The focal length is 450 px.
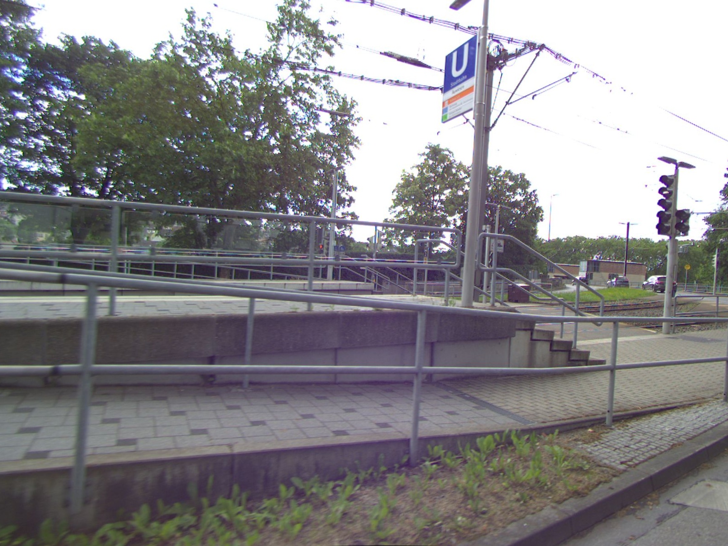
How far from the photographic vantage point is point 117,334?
3649mm

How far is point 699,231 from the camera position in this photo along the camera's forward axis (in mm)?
57241

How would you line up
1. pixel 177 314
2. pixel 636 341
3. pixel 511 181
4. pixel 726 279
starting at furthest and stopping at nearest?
pixel 726 279, pixel 511 181, pixel 636 341, pixel 177 314

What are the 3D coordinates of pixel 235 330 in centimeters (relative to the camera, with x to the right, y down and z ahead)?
(-115, 49, 407)

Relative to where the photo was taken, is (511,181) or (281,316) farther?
(511,181)

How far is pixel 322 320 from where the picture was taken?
440cm

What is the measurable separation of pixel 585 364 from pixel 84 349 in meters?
6.14

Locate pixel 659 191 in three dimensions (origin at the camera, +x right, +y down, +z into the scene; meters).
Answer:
(7.28, -1.92, 10.67)

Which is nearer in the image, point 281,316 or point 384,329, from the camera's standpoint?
point 281,316

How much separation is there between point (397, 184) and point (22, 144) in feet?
92.2

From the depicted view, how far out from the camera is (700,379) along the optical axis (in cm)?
569

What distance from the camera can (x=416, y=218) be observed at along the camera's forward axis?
3477cm

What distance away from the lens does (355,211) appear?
109 feet

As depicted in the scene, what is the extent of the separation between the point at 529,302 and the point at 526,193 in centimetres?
2368

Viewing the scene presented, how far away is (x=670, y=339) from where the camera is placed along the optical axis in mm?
8980

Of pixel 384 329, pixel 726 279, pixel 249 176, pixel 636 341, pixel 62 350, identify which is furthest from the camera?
pixel 726 279

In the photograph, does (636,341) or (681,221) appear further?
(681,221)

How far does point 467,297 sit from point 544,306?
1265cm

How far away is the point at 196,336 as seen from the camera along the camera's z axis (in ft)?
12.8

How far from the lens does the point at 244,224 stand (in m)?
32.8

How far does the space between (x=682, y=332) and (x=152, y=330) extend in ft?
36.6

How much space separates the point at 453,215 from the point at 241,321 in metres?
39.2

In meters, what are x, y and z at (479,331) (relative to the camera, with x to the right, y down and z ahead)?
(1.39, 0.67, 5.30)
